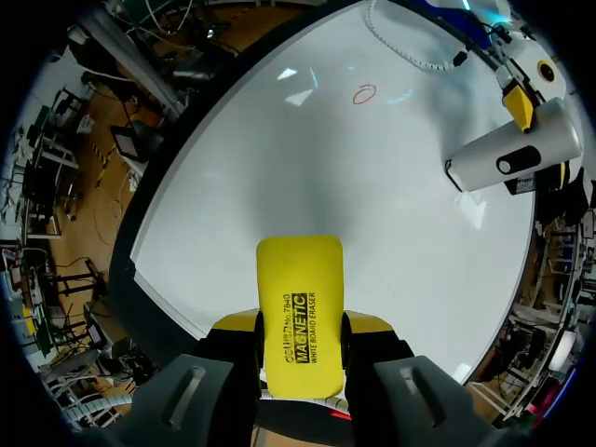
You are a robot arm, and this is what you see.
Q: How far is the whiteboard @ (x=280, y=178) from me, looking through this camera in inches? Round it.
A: about 8 inches
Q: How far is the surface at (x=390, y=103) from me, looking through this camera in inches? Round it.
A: about 8 inches
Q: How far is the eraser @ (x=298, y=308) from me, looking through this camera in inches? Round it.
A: about 4 inches
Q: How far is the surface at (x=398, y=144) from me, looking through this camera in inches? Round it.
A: about 8 inches
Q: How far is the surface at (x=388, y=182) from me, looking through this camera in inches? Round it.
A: about 8 inches
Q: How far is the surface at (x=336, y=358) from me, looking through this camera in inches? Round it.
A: about 3 inches
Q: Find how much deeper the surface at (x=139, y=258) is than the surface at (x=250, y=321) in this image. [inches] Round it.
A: about 4 inches
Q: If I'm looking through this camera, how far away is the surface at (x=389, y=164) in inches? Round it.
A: about 8 inches
